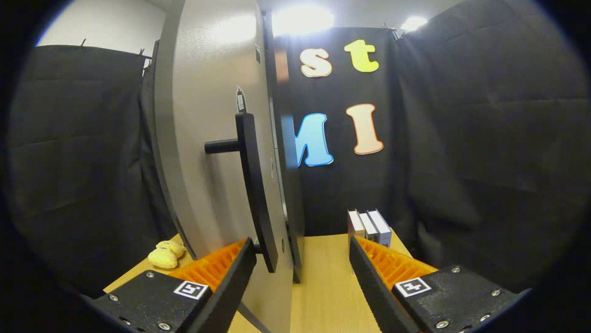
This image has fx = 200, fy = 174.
Depth to the wooden table seen at 324,282, please. Tell me briefly.
Somewhere near 20.9 in.
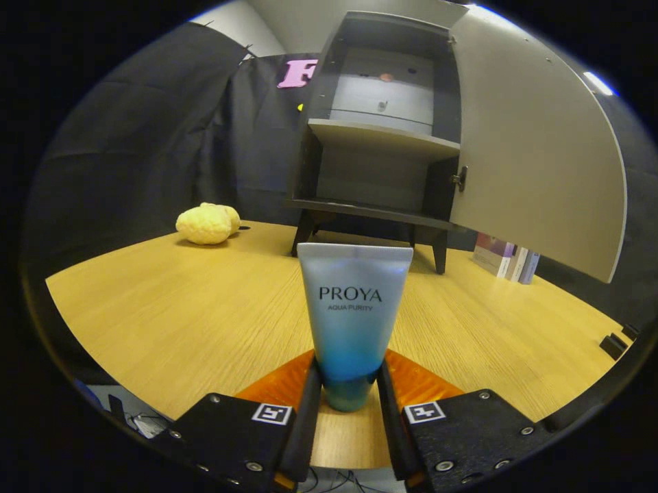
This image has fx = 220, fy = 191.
Depth to the spot at pixel 412,170, please. Tell me briefly.
Somewhere near 23.5 in.
